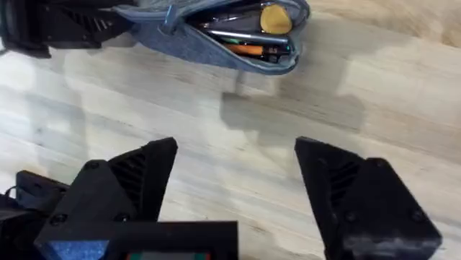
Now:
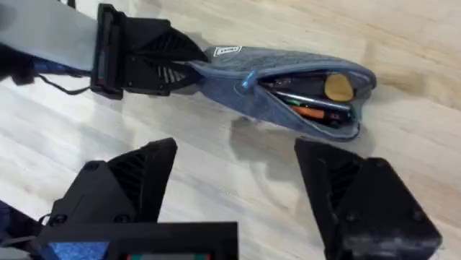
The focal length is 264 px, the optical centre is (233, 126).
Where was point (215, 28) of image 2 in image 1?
out of view
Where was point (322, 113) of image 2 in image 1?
[260, 48]
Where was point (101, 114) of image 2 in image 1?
[43, 79]
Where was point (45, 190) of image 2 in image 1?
[5, 162]
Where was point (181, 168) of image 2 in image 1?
[136, 124]
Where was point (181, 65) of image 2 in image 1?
[108, 12]
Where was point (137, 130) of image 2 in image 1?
[85, 91]
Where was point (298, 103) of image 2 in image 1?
[237, 41]
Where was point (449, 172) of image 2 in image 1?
[388, 94]
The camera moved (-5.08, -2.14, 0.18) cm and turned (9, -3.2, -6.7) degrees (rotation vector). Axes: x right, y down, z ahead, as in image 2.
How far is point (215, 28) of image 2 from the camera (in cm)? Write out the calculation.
Match in image 1: out of view, so can't triangulate
Depth ≈ 39.1 cm
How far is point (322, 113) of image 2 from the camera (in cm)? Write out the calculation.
Match in image 1: (260, 48)
Lens distortion: small
With the camera's turn undone = (260, 48) rotated by (-9, 3.2, 6.7) degrees = (280, 95)
Shift in x = 280 - 322 = -42 px
Pixels from centre = 280 - 233 = 47 px
Depth = (focal length × move right - pixels from centre × move ahead) / shift = (264 × (-5.08) - 47 × 0.18) / (-42) = (-1341.12 - 8.46) / (-42) = -1349.58 / (-42) = 32.1 cm
